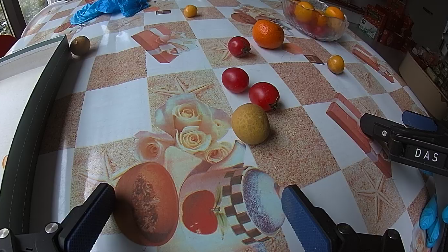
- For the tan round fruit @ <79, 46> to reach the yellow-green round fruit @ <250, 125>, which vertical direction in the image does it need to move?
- Down.
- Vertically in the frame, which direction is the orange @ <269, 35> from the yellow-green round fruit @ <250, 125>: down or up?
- Up.
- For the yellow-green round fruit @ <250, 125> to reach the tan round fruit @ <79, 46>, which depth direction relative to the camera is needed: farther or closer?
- Farther.
